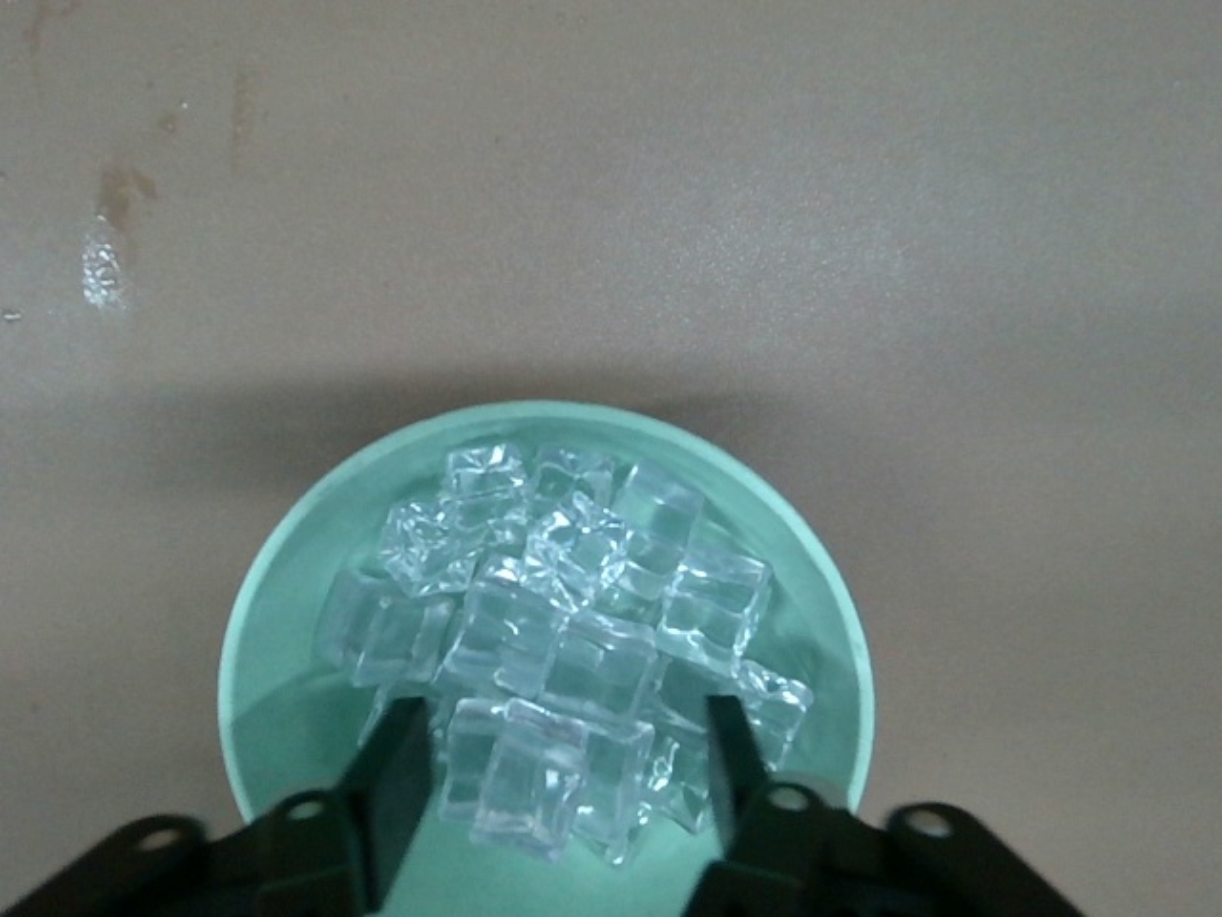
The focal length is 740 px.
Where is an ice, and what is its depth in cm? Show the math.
Pixel: (600, 677)
Edges: (586, 717), (616, 620)
Size in the image = √((616 − 586)² + (717 − 620)²) = 102 px
True size ≈ 2.6 cm
Depth = focal length × true size ÷ size in the image = 740 × 2.6 ÷ 102 = 18.9 cm
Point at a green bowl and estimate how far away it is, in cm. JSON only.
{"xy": [291, 715], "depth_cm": 17.0}
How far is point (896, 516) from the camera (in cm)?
20.0
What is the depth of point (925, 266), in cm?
18.9
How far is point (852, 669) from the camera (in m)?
0.153
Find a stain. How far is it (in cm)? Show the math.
Pixel: (249, 81)
Edges: (238, 169), (247, 66)
Size in the image = √((247 − 238)² + (169 − 66)²) = 103 px
True size ≈ 2.5 cm
Depth = focal length × true size ÷ size in the image = 740 × 2.5 ÷ 103 = 18.0 cm
